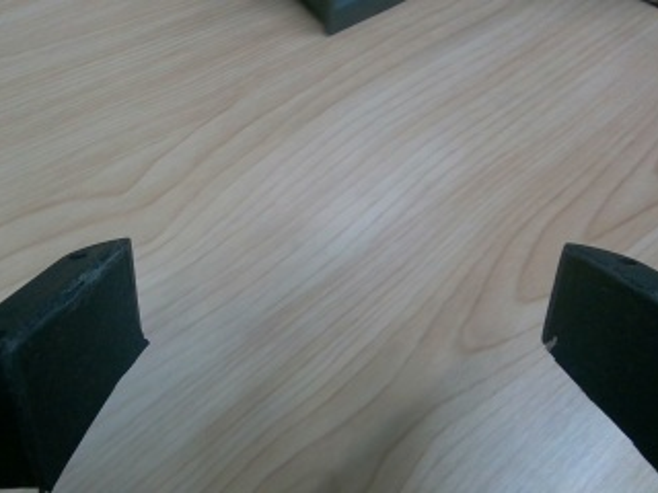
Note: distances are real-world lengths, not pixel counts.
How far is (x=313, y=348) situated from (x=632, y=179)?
0.468 ft

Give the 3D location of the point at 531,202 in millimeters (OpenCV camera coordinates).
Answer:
(75, -16, 171)

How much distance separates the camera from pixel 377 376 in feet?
0.43

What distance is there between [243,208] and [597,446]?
5.09 inches

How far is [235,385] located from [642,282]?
100 millimetres

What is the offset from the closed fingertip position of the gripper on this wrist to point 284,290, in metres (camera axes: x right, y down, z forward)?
(-0.017, 0.007, 0.030)

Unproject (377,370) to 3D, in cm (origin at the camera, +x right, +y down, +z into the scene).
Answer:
(1.4, 3.7, 13.3)

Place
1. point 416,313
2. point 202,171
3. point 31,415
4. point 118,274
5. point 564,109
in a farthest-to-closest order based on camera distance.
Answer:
point 564,109 → point 202,171 → point 416,313 → point 118,274 → point 31,415

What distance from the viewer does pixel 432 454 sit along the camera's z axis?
12.2cm

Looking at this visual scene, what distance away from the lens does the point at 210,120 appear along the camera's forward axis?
181 millimetres

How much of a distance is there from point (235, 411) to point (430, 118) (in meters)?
0.14

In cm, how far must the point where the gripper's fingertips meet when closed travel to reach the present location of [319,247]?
4.0

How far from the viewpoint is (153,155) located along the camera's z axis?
0.554ft

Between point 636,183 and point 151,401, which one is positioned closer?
point 151,401

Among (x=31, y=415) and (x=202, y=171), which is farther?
(x=202, y=171)

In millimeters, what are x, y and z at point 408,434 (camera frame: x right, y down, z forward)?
(22, 52, 125)

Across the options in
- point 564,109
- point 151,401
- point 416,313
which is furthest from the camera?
point 564,109

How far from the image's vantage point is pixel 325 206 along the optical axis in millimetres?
162

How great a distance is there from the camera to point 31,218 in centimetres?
15.0

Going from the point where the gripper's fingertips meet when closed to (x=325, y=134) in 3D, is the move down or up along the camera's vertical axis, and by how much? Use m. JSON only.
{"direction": "up", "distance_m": 0.053}

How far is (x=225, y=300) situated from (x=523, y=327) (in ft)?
0.31

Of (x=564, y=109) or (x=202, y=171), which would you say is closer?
(x=202, y=171)

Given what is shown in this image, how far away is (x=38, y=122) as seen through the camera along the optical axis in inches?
6.84

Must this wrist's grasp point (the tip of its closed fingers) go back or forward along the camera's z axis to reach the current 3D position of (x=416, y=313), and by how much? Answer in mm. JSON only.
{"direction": "forward", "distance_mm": 30}

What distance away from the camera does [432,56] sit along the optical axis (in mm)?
212

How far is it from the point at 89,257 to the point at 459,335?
4.26 inches

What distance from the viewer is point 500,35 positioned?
225 mm
